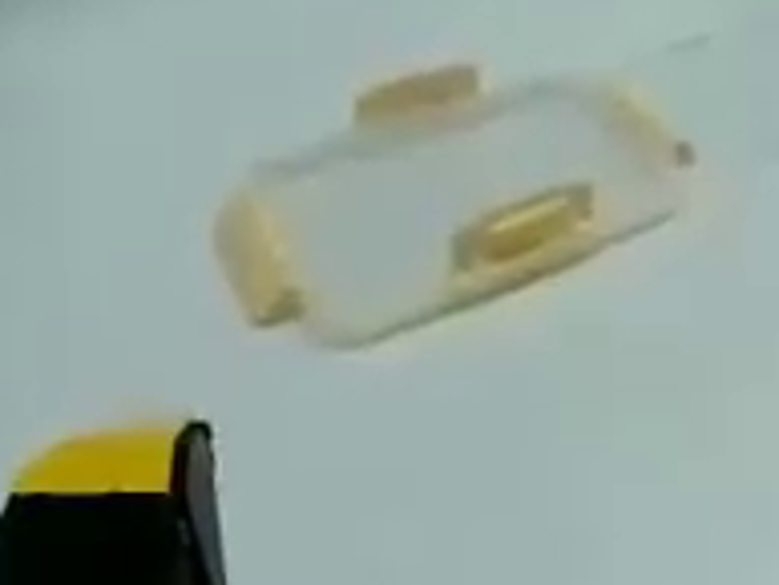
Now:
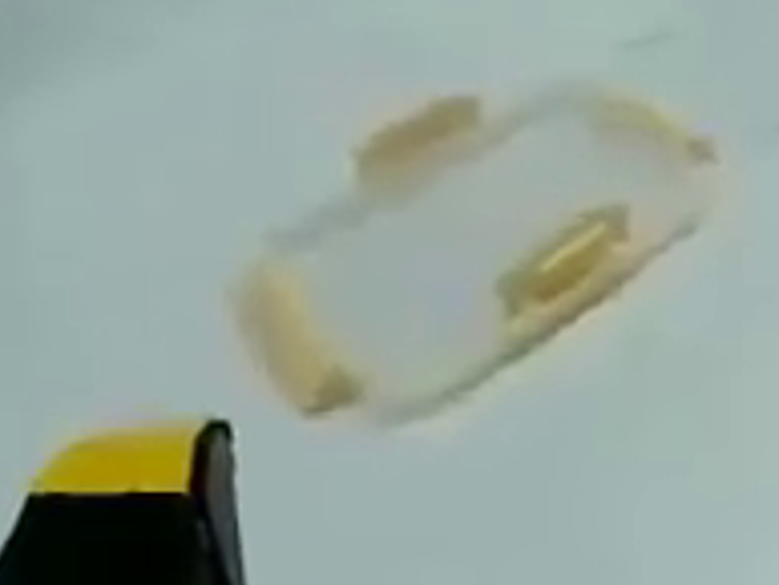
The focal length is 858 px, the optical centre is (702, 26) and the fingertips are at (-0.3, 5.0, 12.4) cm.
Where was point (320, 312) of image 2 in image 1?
[287, 236]
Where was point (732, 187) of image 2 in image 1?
[710, 191]
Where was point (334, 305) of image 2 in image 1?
[300, 231]
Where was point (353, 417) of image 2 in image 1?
[296, 333]
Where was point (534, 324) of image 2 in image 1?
[484, 281]
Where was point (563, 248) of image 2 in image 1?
[520, 213]
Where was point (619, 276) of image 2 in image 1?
[581, 251]
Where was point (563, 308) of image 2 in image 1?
[516, 271]
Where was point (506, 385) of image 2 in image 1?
[450, 331]
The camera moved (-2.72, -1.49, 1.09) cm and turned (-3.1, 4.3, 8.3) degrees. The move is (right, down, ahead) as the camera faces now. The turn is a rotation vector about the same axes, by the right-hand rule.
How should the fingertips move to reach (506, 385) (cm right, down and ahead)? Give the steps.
Match in image 1: (450, 331)
Lens distortion: large, but it mostly cancels out here
With the camera's turn undone = (450, 331) rotated by (3.1, -4.3, -8.3) degrees = (428, 324)
Shift in x = 428 - 506 = -78 px
Pixels from centre = 428 - 702 = -274 px
Depth = (focal length * move right - pixels from centre * move ahead) / shift = (858 * (-2.72) - (-274) * 1.09) / (-78) = (-2333.76 - (-298.66)) / (-78) = -2035.1 / (-78) = 26.1 cm
Right of the camera ≈ -6.5 cm
Down from the camera ≈ 11.9 cm
Offset = (right, down, depth) - fingertips = (-6.5, 11.9, 26.1) - (-0.3, 5.0, 12.4) = (-6.2, 6.9, 13.7) cm
Between the fingers? no
